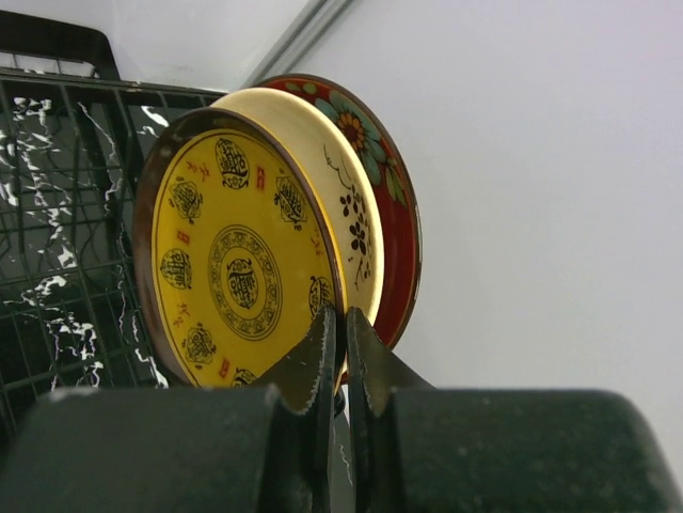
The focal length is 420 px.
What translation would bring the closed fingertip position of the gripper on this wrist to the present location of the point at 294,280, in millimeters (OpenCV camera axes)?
(-21, -11, 34)

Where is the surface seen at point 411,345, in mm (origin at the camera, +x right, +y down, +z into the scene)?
(78, 101, 499)

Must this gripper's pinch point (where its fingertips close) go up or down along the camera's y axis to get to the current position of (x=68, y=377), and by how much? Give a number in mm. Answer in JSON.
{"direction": "down", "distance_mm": 84}

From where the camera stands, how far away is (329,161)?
16.2cm

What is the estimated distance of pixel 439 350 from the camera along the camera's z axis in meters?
0.476

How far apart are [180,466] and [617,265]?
394 millimetres

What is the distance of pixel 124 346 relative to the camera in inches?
15.84

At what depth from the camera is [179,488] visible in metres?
0.029

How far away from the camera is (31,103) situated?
0.414 meters

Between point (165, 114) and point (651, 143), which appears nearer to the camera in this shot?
point (651, 143)

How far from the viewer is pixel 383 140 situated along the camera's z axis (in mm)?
168

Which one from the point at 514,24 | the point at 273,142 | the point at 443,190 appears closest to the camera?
the point at 273,142

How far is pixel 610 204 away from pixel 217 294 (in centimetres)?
31.5

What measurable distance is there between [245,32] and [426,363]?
44.3cm

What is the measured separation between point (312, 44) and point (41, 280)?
390 millimetres

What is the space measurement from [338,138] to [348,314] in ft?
0.229

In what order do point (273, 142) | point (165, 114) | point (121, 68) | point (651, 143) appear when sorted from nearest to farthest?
point (273, 142) → point (651, 143) → point (121, 68) → point (165, 114)

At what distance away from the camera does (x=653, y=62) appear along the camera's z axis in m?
0.303

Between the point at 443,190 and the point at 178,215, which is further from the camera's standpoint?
the point at 443,190

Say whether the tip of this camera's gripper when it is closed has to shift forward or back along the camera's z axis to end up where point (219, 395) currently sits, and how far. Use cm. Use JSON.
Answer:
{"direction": "back", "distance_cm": 11.5}

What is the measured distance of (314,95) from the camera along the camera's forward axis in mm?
190

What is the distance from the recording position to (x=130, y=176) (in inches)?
16.60

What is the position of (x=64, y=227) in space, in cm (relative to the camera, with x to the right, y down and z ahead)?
(-27.4, -3.3, 40.3)

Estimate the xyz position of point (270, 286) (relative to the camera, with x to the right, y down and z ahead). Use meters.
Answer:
(-0.035, 0.012, 0.193)

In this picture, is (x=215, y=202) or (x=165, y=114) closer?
(x=215, y=202)

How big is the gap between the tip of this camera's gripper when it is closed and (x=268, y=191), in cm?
6.7

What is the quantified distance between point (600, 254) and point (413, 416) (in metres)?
0.382
